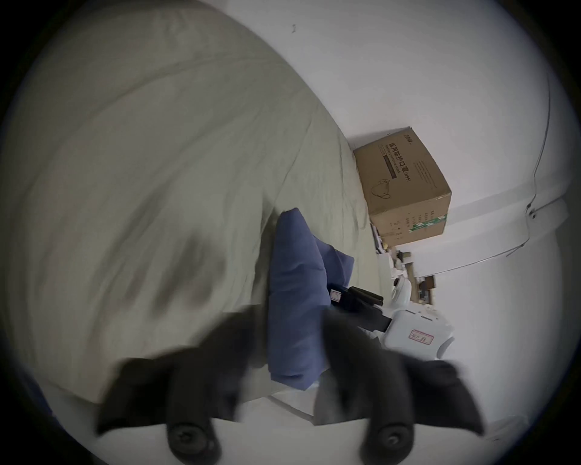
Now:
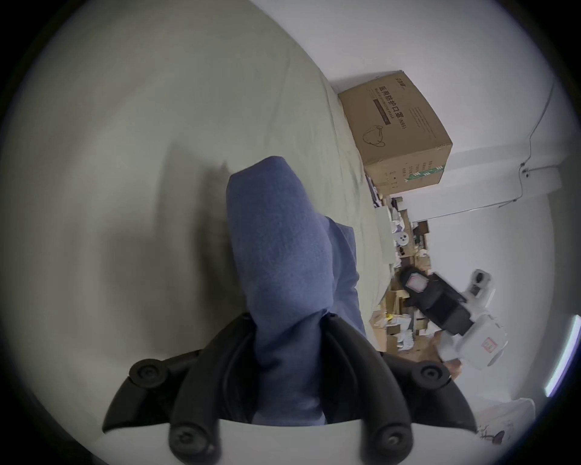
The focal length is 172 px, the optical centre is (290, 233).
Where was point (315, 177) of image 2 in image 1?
[318, 208]
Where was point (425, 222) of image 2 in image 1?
[431, 276]
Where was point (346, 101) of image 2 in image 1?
[360, 158]
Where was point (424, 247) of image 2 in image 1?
[429, 302]
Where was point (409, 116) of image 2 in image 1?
[413, 170]
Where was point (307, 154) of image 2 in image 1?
[314, 191]
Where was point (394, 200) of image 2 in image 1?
[401, 253]
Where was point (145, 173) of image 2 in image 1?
[220, 170]
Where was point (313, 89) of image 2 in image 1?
[328, 143]
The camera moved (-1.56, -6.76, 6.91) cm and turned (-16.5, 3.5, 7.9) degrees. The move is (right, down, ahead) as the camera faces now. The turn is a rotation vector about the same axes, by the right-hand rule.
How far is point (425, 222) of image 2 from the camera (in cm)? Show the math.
Same point in image 1: (431, 276)
Lens distortion: too large to triangulate
Depth by eye: about 242.0 cm
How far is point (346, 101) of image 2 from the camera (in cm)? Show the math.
Same point in image 1: (360, 158)
Lens distortion: too large to triangulate
Depth by eye: about 83.0 cm
